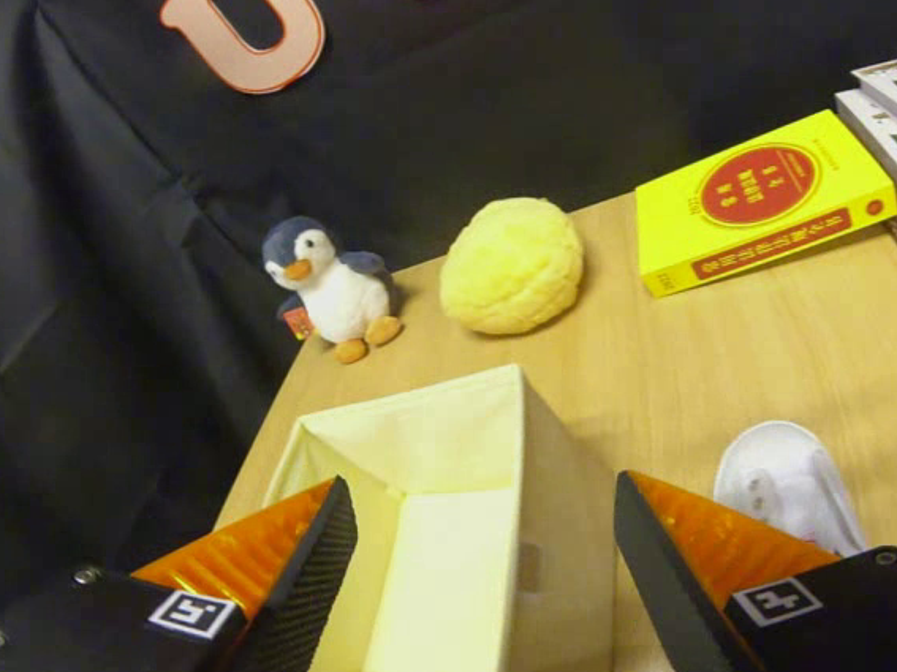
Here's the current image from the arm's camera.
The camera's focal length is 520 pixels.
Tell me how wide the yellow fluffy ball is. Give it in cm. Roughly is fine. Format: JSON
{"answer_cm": 14}
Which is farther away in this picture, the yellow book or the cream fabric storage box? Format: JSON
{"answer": "yellow book"}
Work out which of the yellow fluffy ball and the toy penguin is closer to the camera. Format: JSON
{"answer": "yellow fluffy ball"}
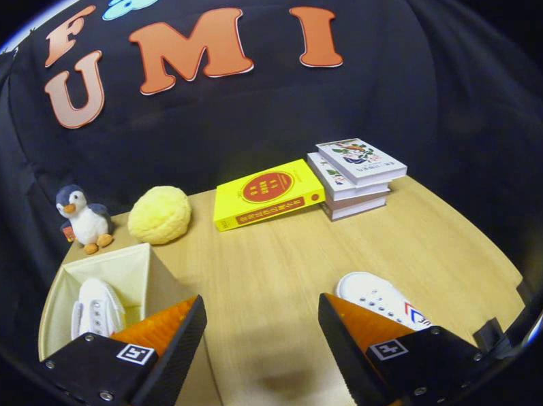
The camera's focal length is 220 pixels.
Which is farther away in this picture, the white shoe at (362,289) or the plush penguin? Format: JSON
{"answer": "plush penguin"}
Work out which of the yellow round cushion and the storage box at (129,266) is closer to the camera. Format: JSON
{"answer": "storage box"}
